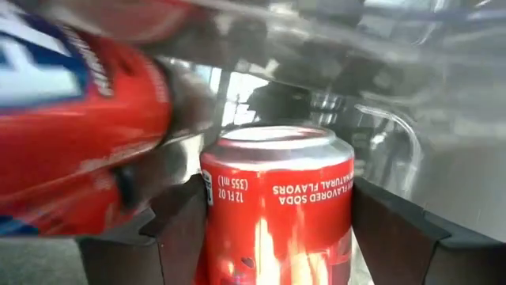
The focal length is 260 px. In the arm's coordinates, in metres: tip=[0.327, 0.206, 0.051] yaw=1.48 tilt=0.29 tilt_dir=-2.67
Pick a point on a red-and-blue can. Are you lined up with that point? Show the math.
Red-and-blue can: at (71, 119)
Where the gripper would land: (279, 189)
Error right in the image ≈ -0.063 m
Error up in the image ≈ 0.031 m
Image right, in the arm's axes = (cos(yaw), sin(yaw)) = (cos(1.48), sin(1.48)) = (0.091, 0.996)
Image up, in the arm's axes = (-sin(yaw), cos(yaw)) = (-0.996, 0.091)
Move = error right · image right + error up · image up = -0.063 · (0.091, 0.996) + 0.031 · (-0.996, 0.091) = (-0.037, -0.060) m
New position = tip + move = (0.327, 0.206) + (-0.037, -0.060) = (0.290, 0.146) m
Distance to move = √((-0.037)² + (-0.060)²) = 0.070 m
Lined up (within 0.02 m)? 0.070 ≥ 0.02, so no
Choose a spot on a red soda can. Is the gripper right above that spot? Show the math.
Red soda can: at (276, 197)
Where the gripper would land: (279, 189)
Error right in the image ≈ 0.002 m
Error up in the image ≈ 0.007 m, ignoring height (the point only appears below the landing spot because of the viewpoint)
Image right, in the arm's axes = (cos(yaw), sin(yaw)) = (cos(1.48), sin(1.48)) = (0.091, 0.996)
Image up, in the arm's axes = (-sin(yaw), cos(yaw)) = (-0.996, 0.091)
Move = error right · image right + error up · image up = 0.002 · (0.091, 0.996) + 0.007 · (-0.996, 0.091) = (-0.007, 0.003) m
New position = tip + move = (0.327, 0.206) + (-0.007, 0.003) = (0.320, 0.209) m
Distance to move = √((-0.007)² + 0.003²) = 0.008 m
Lined up (within 0.02 m)? 0.008 < 0.02, so yes
